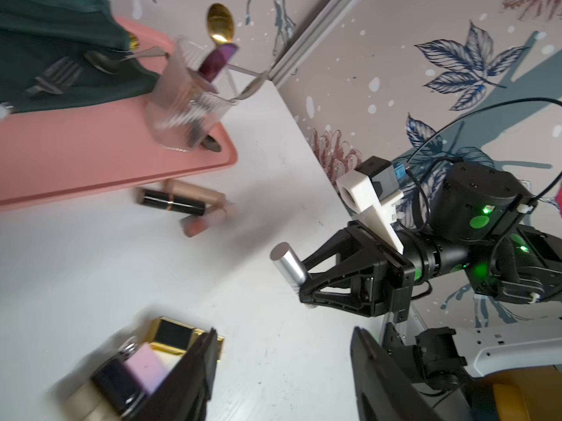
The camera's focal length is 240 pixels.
### How should I move, left or right, to get my gripper in line with the pink tray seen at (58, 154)?
[a] left
[b] right
a

### How far should I advance the hand so its fingertips are level with the pink tray?
[a] 828 mm
[b] 177 mm
[c] 1792 mm
[d] 382 mm
b

### how much up/down does the arm need to go, in the tool frame, to face the pink tray straight on
[a] up by 23 mm
[b] down by 23 mm
a

